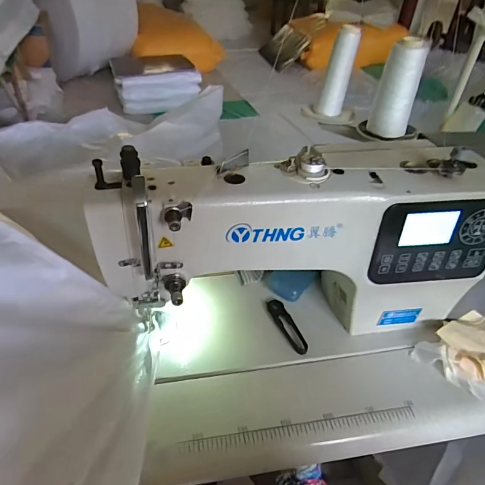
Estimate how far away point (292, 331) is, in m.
0.552
